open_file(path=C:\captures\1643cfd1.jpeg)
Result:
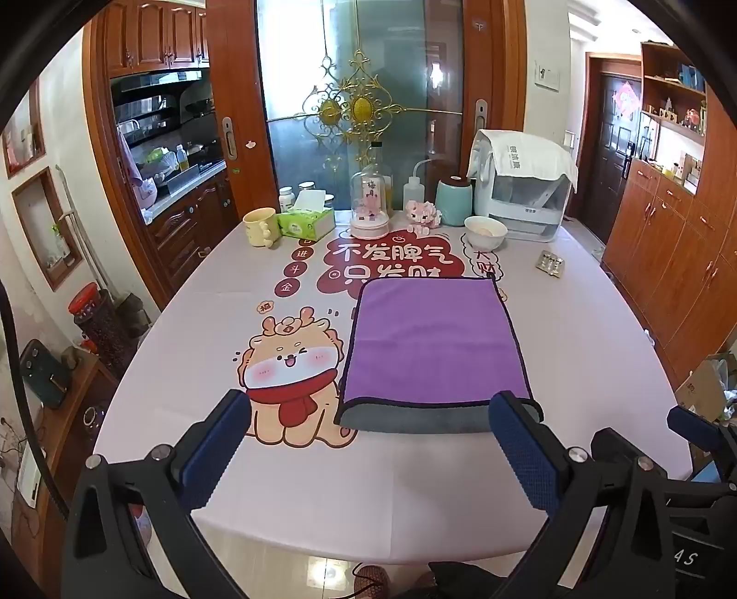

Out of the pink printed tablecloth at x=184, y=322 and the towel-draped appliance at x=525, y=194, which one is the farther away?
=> Ranking the pink printed tablecloth at x=184, y=322 and the towel-draped appliance at x=525, y=194 by depth, the farther comes out as the towel-draped appliance.
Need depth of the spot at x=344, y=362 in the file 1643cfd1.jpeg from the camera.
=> From where the picture was taken, the spot at x=344, y=362 in the file 1643cfd1.jpeg is about 0.447 meters away.
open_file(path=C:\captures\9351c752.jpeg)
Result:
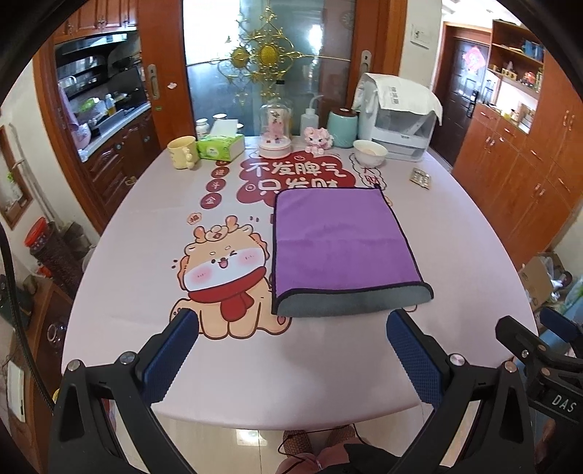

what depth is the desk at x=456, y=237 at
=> The photo places the desk at x=456, y=237 at a depth of 0.475 meters.
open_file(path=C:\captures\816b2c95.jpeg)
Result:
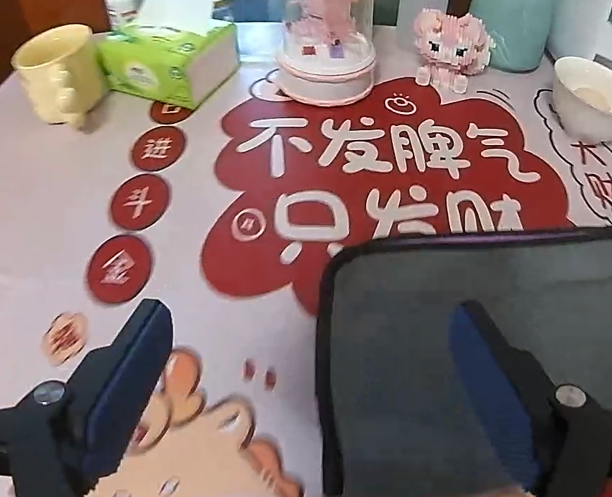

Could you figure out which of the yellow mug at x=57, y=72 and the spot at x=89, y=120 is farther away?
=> Of the yellow mug at x=57, y=72 and the spot at x=89, y=120, the camera is farther from the spot at x=89, y=120.
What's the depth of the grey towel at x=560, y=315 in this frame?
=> The estimated depth of the grey towel at x=560, y=315 from the camera is 0.276 meters.
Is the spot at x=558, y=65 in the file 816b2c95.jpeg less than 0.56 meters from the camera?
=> Yes
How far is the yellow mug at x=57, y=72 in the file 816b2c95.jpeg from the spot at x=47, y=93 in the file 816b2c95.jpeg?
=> The distance separating the yellow mug at x=57, y=72 in the file 816b2c95.jpeg and the spot at x=47, y=93 in the file 816b2c95.jpeg is roughly 0.031 meters.
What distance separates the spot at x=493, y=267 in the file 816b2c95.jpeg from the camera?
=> In camera coordinates, the spot at x=493, y=267 in the file 816b2c95.jpeg has a depth of 0.305 meters.
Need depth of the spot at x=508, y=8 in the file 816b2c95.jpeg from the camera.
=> The z-distance from the camera to the spot at x=508, y=8 in the file 816b2c95.jpeg is 0.414 meters.
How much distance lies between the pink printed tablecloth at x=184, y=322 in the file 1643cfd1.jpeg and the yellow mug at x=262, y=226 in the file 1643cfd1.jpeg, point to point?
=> The segment joining the pink printed tablecloth at x=184, y=322 in the file 1643cfd1.jpeg and the yellow mug at x=262, y=226 in the file 1643cfd1.jpeg has a length of 0.311 meters.
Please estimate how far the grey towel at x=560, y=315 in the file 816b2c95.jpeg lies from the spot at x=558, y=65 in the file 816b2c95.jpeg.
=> The 3D distance between the grey towel at x=560, y=315 in the file 816b2c95.jpeg and the spot at x=558, y=65 in the file 816b2c95.jpeg comes to 0.288 meters.
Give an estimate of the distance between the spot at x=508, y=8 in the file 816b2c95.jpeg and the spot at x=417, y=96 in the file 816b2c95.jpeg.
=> The straight-line distance between the spot at x=508, y=8 in the file 816b2c95.jpeg and the spot at x=417, y=96 in the file 816b2c95.jpeg is 0.166 meters.
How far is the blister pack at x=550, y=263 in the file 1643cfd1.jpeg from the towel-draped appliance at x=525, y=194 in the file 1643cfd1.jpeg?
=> The real-world distance between the blister pack at x=550, y=263 in the file 1643cfd1.jpeg and the towel-draped appliance at x=525, y=194 in the file 1643cfd1.jpeg is approximately 0.196 meters.
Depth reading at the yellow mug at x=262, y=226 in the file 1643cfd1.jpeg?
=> The yellow mug at x=262, y=226 in the file 1643cfd1.jpeg appears at a camera distance of 0.674 meters.
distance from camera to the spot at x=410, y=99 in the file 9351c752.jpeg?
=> The depth of the spot at x=410, y=99 in the file 9351c752.jpeg is 0.524 meters.
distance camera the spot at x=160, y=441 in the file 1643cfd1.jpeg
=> The camera depth at the spot at x=160, y=441 in the file 1643cfd1.jpeg is 0.331 meters.
